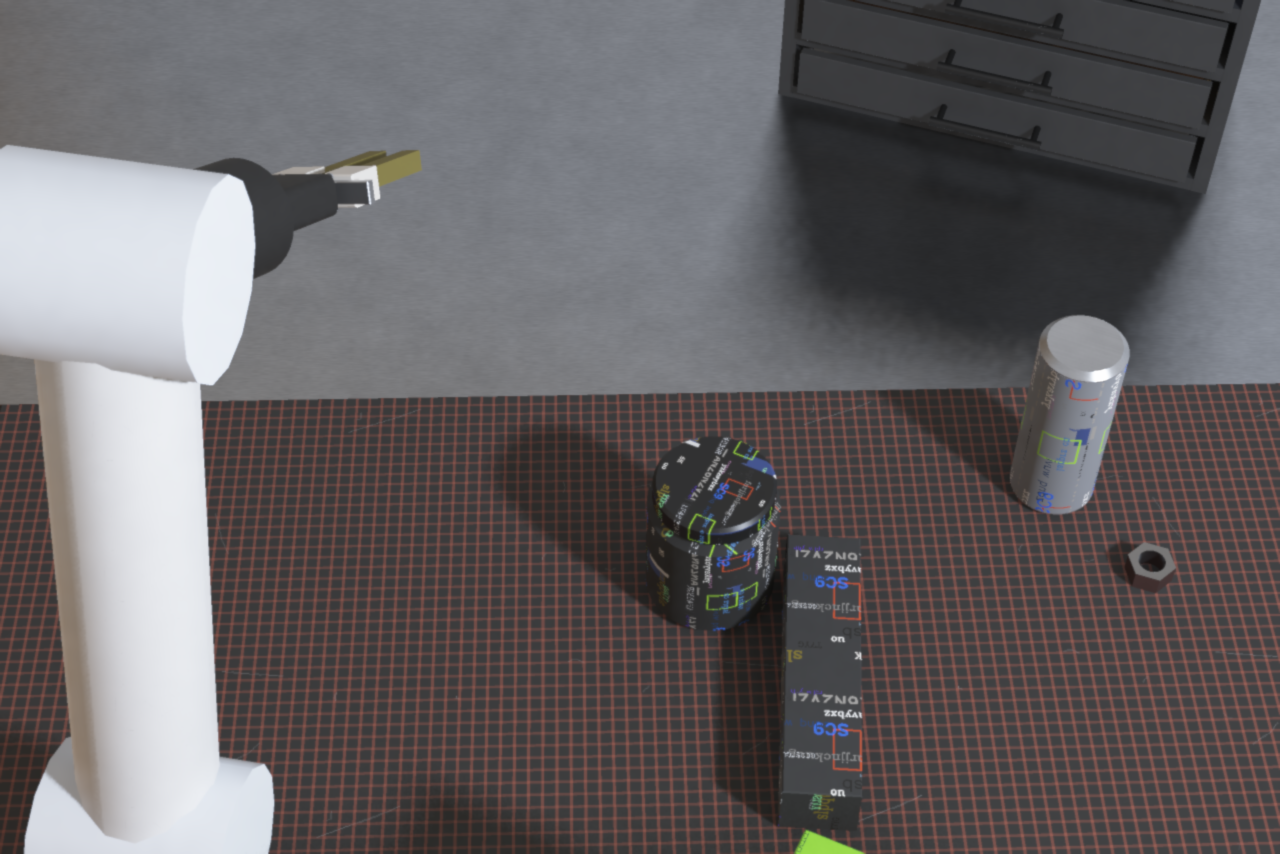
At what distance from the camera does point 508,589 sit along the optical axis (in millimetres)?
1303

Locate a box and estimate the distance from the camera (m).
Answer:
[821, 685], 1.214 m

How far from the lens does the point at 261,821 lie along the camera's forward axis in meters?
1.066

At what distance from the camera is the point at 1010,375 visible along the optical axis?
232.2 centimetres

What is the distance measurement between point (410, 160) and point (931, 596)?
41.9 centimetres

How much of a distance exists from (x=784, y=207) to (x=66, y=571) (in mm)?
1639

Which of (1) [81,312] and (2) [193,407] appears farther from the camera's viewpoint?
(2) [193,407]

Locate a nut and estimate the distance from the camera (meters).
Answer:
(1153, 558), 1.314 meters

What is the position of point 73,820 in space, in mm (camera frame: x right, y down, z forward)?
(-269, 187, 1013)

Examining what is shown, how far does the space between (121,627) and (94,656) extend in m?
0.023

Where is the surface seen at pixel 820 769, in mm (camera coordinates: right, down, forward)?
(100, 189, 1178)

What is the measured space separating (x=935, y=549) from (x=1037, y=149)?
1.257 m

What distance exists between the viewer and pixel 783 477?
1362 mm

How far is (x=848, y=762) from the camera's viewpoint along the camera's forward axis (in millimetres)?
1181

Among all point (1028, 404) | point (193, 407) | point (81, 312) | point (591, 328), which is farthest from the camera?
point (591, 328)

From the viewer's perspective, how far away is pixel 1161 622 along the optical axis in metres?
1.290

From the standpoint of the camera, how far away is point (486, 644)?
1277mm

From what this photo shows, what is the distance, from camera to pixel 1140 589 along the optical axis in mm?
1306
